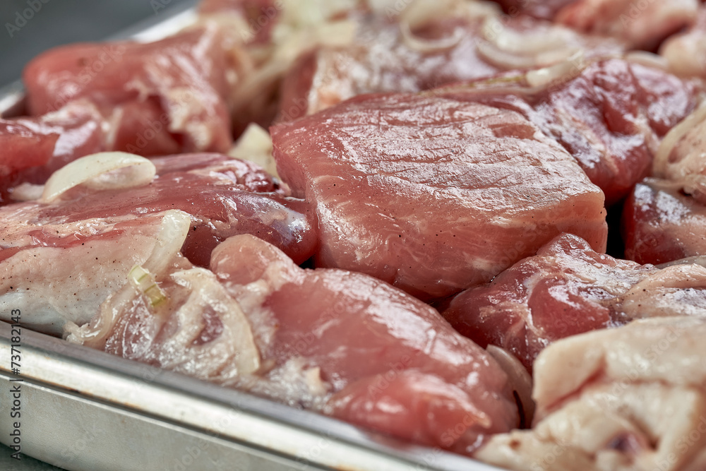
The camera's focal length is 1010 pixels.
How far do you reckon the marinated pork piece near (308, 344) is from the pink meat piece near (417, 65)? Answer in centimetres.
13.0

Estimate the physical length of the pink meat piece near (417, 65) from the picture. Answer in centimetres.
10.1

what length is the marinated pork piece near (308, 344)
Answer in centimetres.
8.1

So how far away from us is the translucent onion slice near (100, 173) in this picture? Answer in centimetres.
23.4

